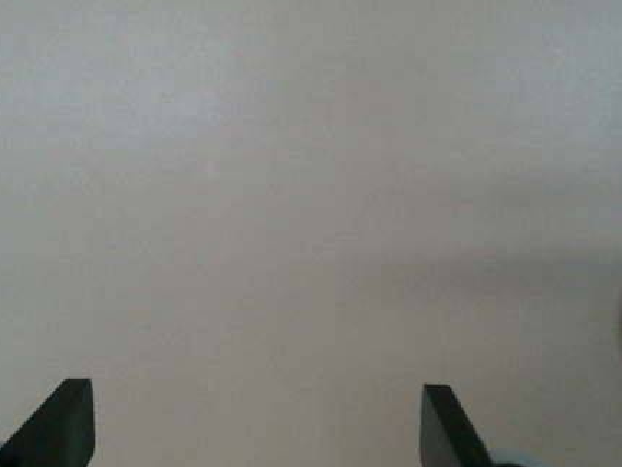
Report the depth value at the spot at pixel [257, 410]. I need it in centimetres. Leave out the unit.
65.1
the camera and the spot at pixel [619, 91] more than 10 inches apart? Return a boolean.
True
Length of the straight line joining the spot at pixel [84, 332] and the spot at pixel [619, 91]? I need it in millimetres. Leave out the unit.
640
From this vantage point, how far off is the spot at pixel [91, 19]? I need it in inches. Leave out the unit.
22.5
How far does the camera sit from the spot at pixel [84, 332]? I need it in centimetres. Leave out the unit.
63.8
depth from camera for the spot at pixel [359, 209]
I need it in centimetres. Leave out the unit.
60.4
